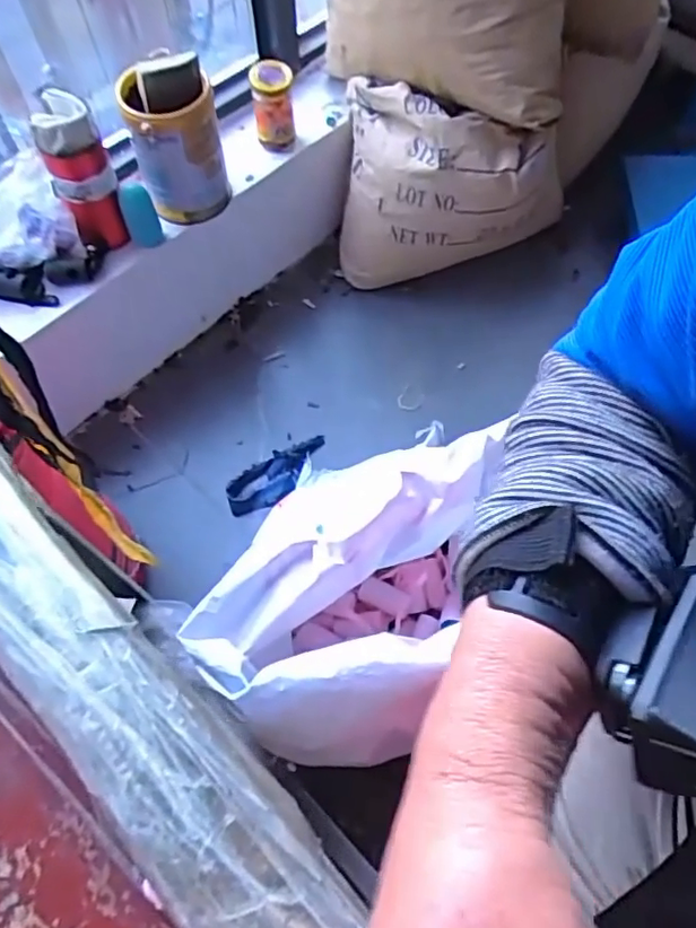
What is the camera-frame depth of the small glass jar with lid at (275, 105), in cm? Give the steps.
Edges: (270, 59), (273, 151)
True size across the line of sight ~ 14.9 cm
Size in pixels = sqrt((273 - 270)**2 + (151 - 59)**2) = 92 px
Focal length ~ 650 px
Depth = focal length * true size / size in pixels = 650 * 14.9 / 92 = 105.3 cm
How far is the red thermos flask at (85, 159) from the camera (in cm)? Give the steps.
Edges: (46, 88), (112, 250)
True size across the line of sight ~ 24.3 cm
Size in pixels = sqrt((112 - 46)**2 + (250 - 88)**2) = 175 px
Depth = focal length * true size / size in pixels = 650 * 24.3 / 175 = 90.3 cm
